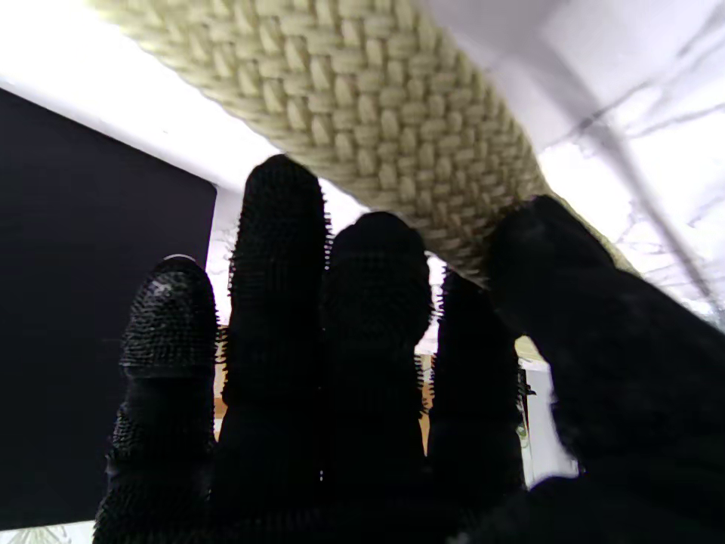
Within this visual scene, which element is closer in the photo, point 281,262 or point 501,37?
point 281,262

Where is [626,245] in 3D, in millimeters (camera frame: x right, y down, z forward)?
(168, -17, 267)

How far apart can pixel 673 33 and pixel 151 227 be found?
0.194m

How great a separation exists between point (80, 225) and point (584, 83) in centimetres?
18.9

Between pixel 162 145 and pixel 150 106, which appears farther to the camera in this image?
pixel 162 145

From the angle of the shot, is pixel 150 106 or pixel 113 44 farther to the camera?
pixel 150 106

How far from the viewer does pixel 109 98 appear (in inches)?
5.82

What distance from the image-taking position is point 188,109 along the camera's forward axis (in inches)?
6.04

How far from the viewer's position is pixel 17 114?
0.148 m

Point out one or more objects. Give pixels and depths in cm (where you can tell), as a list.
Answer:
- weave [361,106]
- box wall [13,287]: 13.8 cm

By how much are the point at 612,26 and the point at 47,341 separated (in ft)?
0.675

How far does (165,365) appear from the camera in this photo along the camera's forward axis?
9.5 centimetres

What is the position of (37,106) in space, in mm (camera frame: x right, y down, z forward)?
(-123, -62, 151)

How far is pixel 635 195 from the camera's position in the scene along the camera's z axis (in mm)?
208

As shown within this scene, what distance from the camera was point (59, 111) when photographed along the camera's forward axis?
0.505ft

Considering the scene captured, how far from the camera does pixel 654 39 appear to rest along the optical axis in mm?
123

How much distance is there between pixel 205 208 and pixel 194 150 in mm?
29

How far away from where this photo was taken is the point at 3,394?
0.129 m
